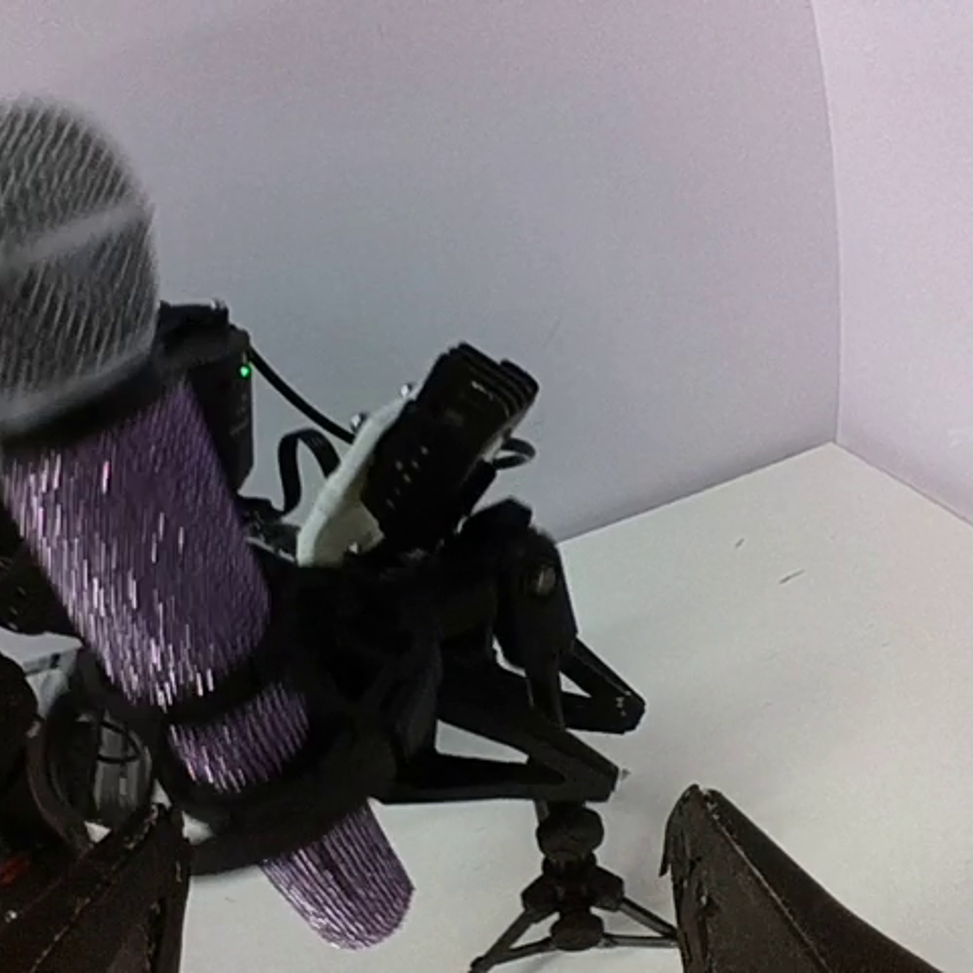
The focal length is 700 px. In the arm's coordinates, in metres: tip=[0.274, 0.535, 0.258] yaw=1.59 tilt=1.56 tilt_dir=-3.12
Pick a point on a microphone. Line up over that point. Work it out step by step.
Microphone: pixel (90, 424)
Spot straight below the gripper: below the picture
Offset right in the picture: about -0.065 m
Offset up in the picture: about 0.075 m
Picture right, in the arm's axes = (cos(yaw), sin(yaw)) = (cos(1.59), sin(1.59)) = (-0.019, 1.000)
Picture up, in the arm's axes = (-sin(yaw), cos(yaw)) = (-1.000, -0.019)
Move = offset right * picture right + offset up * picture up = -0.065 * (-0.019, 1.000) + 0.075 * (-1.000, -0.019) = (-0.074, -0.066) m
Target = tip + move = (0.274, 0.535) + (-0.074, -0.066) = (0.200, 0.469) m
Distance to move = sqrt((-0.074)^2 + (-0.066)^2) = 0.099 m
Already lined up (within 0.02 m)? 0.099 >= 0.02, so no
